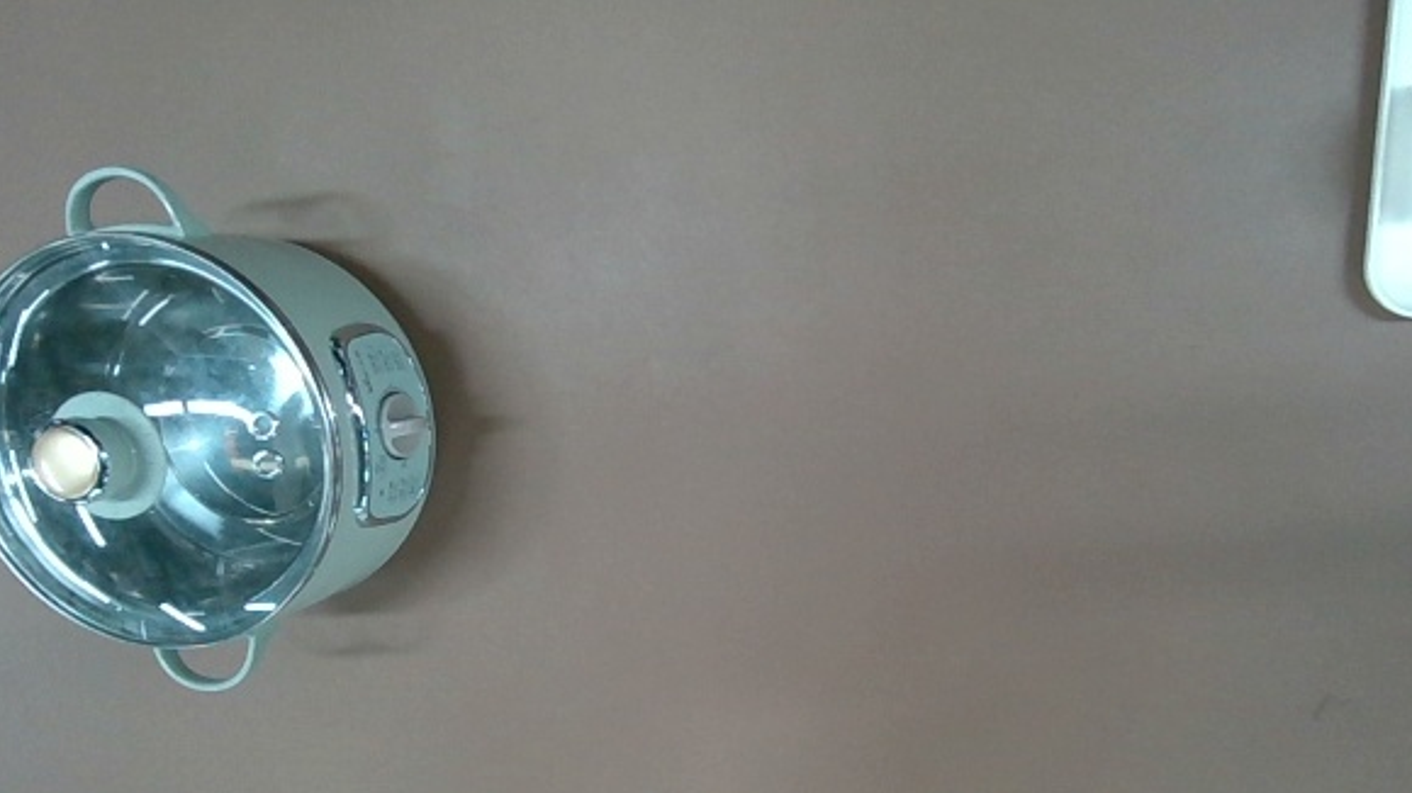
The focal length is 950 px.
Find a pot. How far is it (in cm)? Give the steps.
Position in the image: (210, 424)
Edges: (76, 622), (292, 247)
Span in pixels = sqrt((292 - 76)^2 + (622 - 247)^2) = 433 px
True span ≈ 26.6 cm
Depth = focal length * true span / span in pixels = 950 * 26.6 / 433 = 58.4 cm
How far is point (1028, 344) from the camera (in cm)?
59.9
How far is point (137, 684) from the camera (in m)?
0.729
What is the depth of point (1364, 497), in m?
0.594
